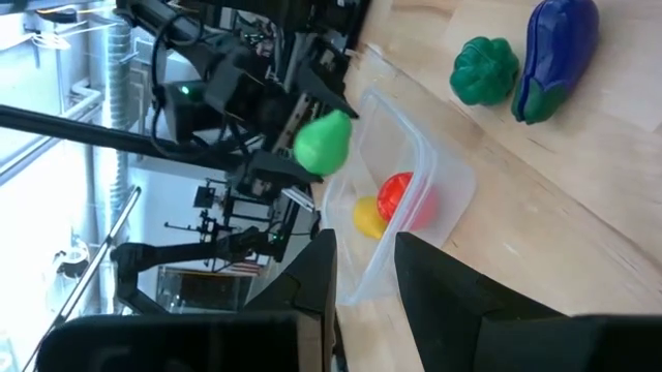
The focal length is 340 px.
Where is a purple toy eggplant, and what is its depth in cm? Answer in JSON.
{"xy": [562, 36], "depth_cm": 18.8}
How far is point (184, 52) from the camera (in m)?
0.419
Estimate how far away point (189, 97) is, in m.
0.364
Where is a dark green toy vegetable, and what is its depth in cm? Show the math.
Pixel: (486, 66)
Opposite edges: (481, 104), (487, 38)
Size in the image = sqrt((487 - 481)**2 + (104 - 38)**2) = 66 px
Real size ~ 4.6 cm
Depth = focal length * real size / size in the image = 340 * 4.6 / 66 = 23.7 cm
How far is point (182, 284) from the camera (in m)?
4.048
